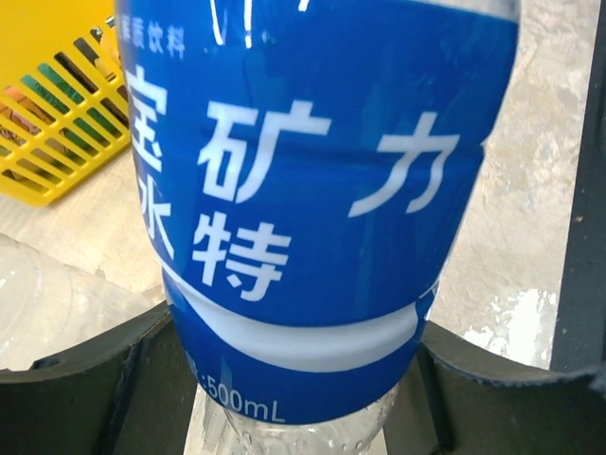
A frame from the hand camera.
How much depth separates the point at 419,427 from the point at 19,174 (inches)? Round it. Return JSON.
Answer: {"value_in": 10}
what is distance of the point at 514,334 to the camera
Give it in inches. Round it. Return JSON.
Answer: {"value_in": 9}
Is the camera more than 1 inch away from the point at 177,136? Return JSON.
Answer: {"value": true}
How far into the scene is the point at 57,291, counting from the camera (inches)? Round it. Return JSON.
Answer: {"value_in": 7}
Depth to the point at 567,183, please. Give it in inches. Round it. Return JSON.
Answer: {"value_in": 10}
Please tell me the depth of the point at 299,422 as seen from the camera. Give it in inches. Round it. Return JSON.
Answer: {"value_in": 3}
